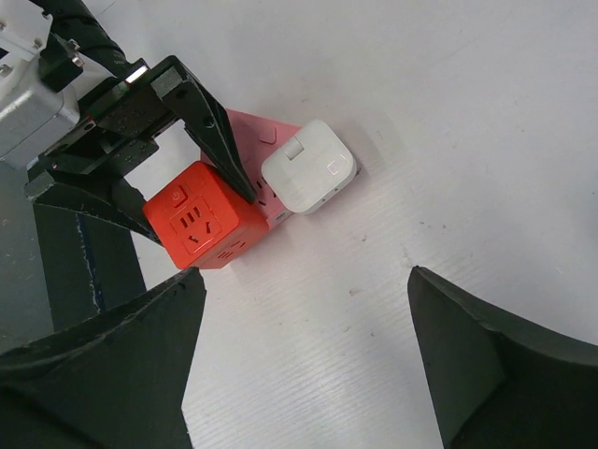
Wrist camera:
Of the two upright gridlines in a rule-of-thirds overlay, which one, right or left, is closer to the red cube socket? Left.
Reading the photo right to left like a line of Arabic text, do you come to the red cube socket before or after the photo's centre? After.
